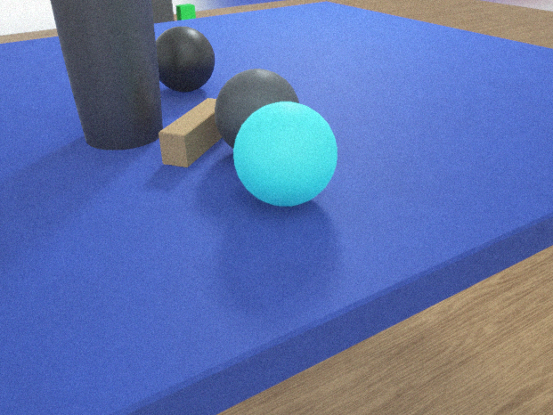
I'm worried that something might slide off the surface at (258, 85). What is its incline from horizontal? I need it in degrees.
33

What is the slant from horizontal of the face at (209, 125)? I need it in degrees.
90

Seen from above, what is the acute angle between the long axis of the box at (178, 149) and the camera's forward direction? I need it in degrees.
20

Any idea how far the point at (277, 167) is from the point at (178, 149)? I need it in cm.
12

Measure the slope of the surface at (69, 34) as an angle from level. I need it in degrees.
89

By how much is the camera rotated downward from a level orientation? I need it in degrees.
30

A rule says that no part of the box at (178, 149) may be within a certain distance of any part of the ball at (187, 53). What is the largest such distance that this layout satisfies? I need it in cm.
8

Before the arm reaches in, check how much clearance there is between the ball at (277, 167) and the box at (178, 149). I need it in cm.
6

